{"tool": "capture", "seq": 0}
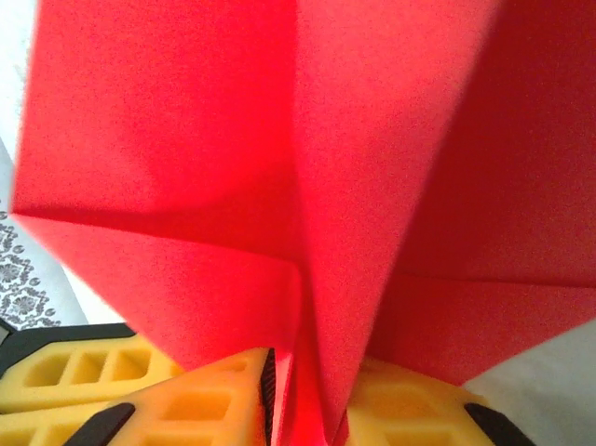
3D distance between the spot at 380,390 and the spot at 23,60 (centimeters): 31.7
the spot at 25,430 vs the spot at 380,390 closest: spot at 380,390
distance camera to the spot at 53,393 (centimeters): 9.8
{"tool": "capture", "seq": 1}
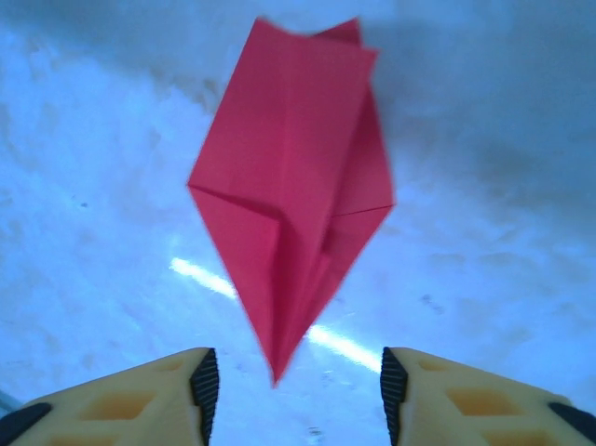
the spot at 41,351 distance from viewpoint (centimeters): 27.6
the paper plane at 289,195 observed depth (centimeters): 20.5
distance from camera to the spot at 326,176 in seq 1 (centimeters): 17.6
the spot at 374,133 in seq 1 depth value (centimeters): 19.7
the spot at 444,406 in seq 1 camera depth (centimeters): 6.2
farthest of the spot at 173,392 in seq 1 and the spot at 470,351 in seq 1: spot at 470,351 in seq 1
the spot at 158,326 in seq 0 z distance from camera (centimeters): 9.6
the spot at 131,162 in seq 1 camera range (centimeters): 23.6
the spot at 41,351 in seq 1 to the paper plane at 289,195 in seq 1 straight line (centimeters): 23.2
